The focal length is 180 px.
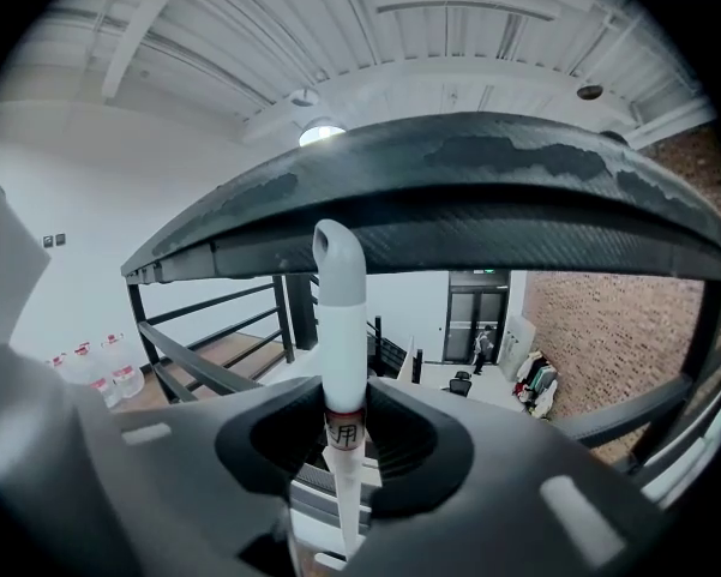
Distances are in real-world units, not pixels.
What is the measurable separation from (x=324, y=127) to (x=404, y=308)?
4.965m

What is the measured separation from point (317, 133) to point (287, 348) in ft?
6.288

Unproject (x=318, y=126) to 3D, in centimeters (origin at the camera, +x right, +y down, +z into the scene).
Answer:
(-33.3, -136.8, 119.9)

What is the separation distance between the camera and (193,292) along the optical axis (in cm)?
154.6

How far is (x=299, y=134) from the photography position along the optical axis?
239.2 cm

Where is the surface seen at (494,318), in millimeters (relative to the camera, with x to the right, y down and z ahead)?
(4244, 936, 5009)

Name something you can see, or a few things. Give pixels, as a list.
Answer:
- white broom handle (340, 308)
- black railing (473, 214)

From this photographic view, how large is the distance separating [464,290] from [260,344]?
5567 mm

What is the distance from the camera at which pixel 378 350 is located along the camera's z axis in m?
4.625

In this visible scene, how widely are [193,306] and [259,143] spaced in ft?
9.577

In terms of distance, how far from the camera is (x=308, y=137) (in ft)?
4.437

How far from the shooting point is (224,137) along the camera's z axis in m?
1.585

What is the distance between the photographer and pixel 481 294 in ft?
16.393

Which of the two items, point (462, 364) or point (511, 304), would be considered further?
point (462, 364)

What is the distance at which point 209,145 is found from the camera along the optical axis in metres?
1.427

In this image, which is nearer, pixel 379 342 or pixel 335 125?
pixel 335 125

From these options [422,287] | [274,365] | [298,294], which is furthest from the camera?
[422,287]

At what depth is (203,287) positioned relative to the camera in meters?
1.662
